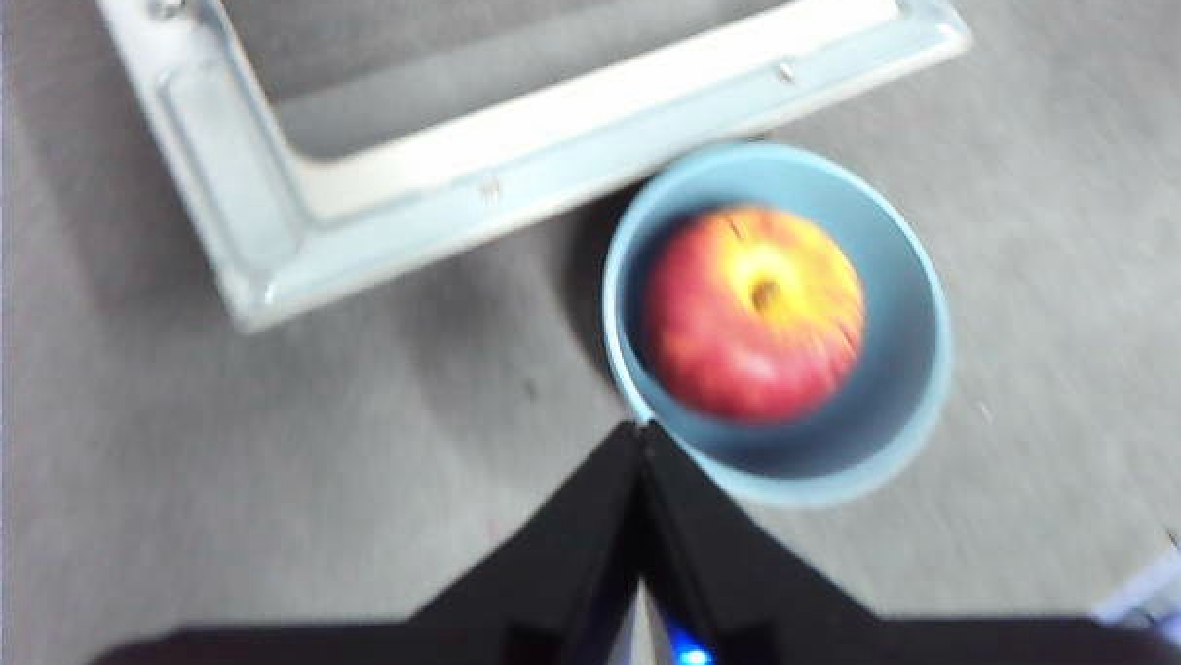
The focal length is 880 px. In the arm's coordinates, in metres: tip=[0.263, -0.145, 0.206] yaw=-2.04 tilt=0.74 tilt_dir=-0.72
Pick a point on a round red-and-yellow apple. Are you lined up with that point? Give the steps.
Round red-and-yellow apple: pixel (755, 307)
Where the gripper would land if lowered vertically: (516, 553)
Gap right in the image ≈ 0.064 m
Gap up in the image ≈ 0.069 m
Image right, in the arm's axes = (cos(yaw), sin(yaw)) = (cos(-2.04), sin(-2.04)) = (-0.452, -0.892)
Image up, in the arm's axes = (-sin(yaw), cos(yaw)) = (0.892, -0.452)
Move = gap right × image right + gap up × image up = 0.064 × (-0.452, -0.892) + 0.069 × (0.892, -0.452) = (0.033, -0.088) m
New position = tip + move = (0.263, -0.145) + (0.033, -0.088) = (0.296, -0.233) m
Distance to move = √(0.033² + (-0.088)²) = 0.094 m
Lined up (within 0.02 m)? 0.094 ≥ 0.02, so no
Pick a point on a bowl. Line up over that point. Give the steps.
Bowl: pixel (829, 455)
Where the gripper would land if lowered vertically: (516, 553)
Gap right in the image ≈ 0.096 m
Gap up in the image ≈ 0.029 m
Image right, in the arm's axes = (cos(yaw), sin(yaw)) = (cos(-2.04), sin(-2.04)) = (-0.452, -0.892)
Image up, in the arm's axes = (-sin(yaw), cos(yaw)) = (0.892, -0.452)
Move = gap right × image right + gap up × image up = 0.096 × (-0.452, -0.892) + 0.029 × (0.892, -0.452) = (-0.018, -0.099) m
New position = tip + move = (0.263, -0.145) + (-0.018, -0.099) = (0.245, -0.244) m
Distance to move = √((-0.018)² + (-0.099)²) = 0.101 m
Lined up before the move (within 0.02 m)? 0.101 ≥ 0.02, so no
